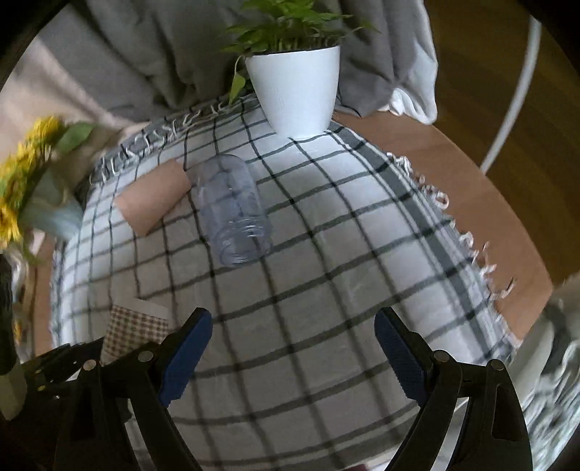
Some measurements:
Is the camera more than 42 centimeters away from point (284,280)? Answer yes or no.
No

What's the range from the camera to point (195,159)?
34.5 centimeters

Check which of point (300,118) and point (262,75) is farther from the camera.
Point (300,118)

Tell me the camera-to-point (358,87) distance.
32.1 centimeters

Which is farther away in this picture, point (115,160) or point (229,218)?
Point (115,160)

